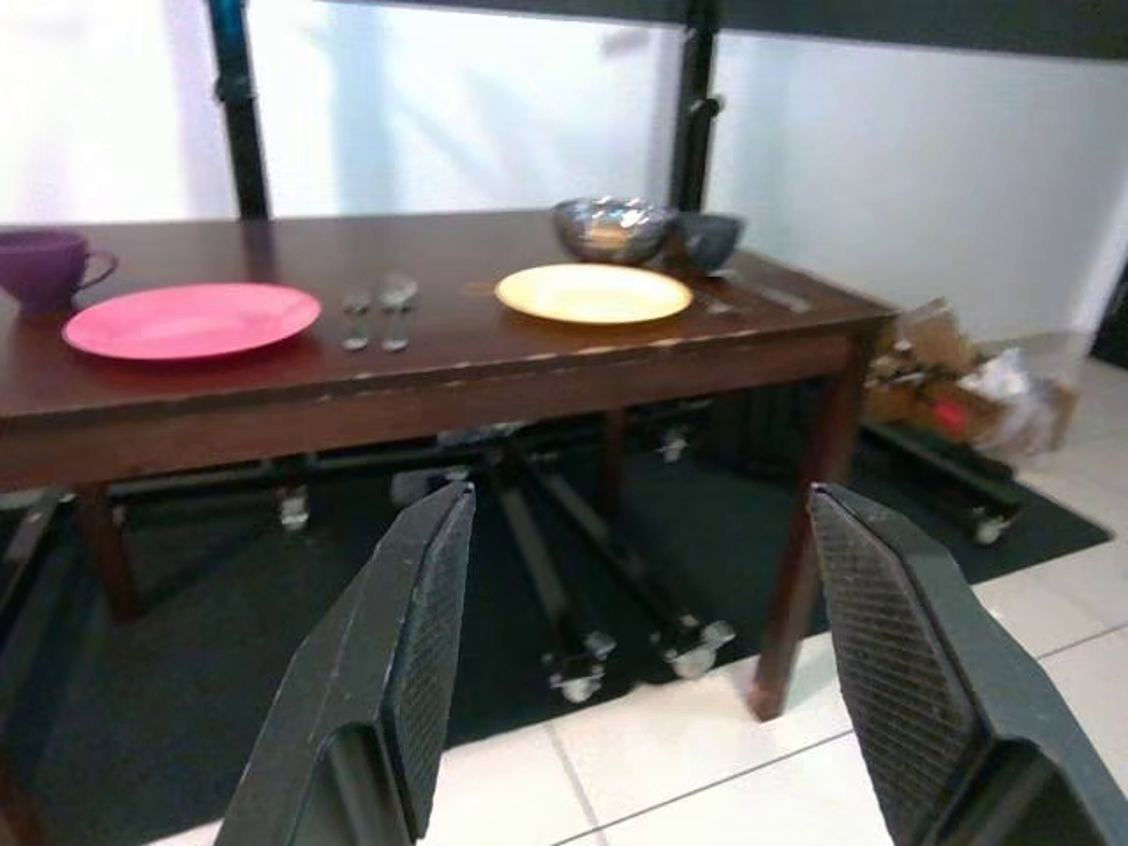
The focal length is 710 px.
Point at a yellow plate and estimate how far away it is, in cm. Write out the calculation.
Location: (557, 291)
Edges: (496, 288), (691, 299)
Span in pixels = √((691 - 496)² + (299 - 288)²) = 195 px
Actual span ≈ 19.7 cm
Depth = focal length × actual span / span in pixels = 710 × 19.7 / 195 = 71.7 cm
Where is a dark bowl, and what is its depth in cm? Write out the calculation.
Location: (612, 230)
Edges: (556, 226), (667, 234)
Span in pixels = √((667 - 556)² + (234 - 226)²) = 111 px
Actual span ≈ 13.6 cm
Depth = focal length × actual span / span in pixels = 710 × 13.6 / 111 = 87.0 cm
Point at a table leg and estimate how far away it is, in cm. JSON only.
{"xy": [836, 430], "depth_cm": 79.4}
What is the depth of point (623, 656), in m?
1.070
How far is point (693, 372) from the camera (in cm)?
68.2
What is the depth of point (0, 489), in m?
0.496
